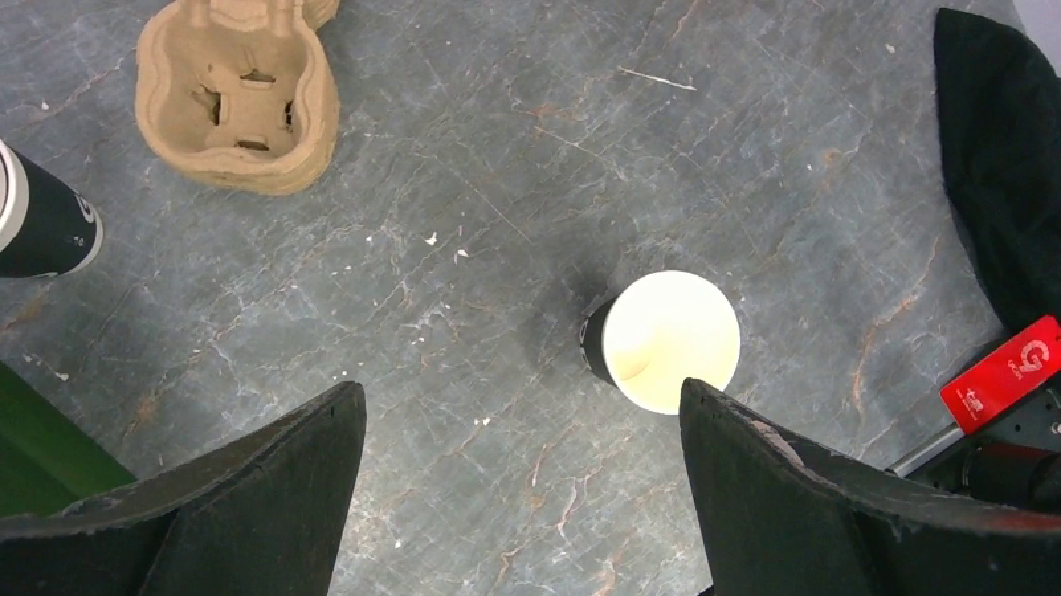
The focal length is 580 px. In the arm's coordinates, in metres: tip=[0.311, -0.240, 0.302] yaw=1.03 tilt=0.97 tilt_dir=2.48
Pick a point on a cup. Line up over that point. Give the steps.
Cup: at (665, 341)
Going straight down, the gripper lands at: (457, 375)
Offset right in the picture ≈ 0.123 m
Offset up in the picture ≈ 0.022 m
Picture right, in the arm's axes = (cos(yaw), sin(yaw)) = (cos(1.03), sin(1.03)) = (0.515, 0.857)
Picture up, in the arm's axes = (-sin(yaw), cos(yaw)) = (-0.857, 0.515)
Move = offset right × picture right + offset up × picture up = 0.123 × (0.515, 0.857) + 0.022 × (-0.857, 0.515) = (0.044, 0.117) m
Target = tip + move = (0.311, -0.240) + (0.044, 0.117) = (0.355, -0.123) m
Length of the move = √(0.044² + 0.117²) = 0.125 m
Already lined up (within 0.02 m)? 0.125 ≥ 0.02, so no
